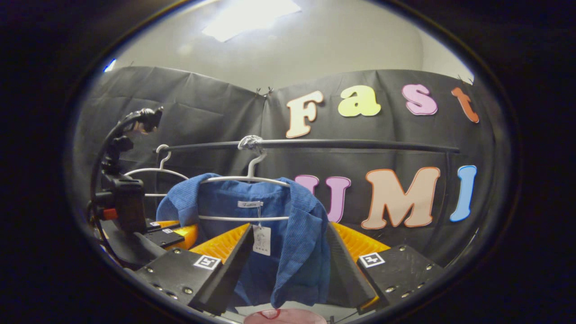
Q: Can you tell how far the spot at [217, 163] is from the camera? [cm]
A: 78.3 cm
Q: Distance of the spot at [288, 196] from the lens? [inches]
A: 12.4 in
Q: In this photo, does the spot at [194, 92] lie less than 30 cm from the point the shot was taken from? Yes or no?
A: no
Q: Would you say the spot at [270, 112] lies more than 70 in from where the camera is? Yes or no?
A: no
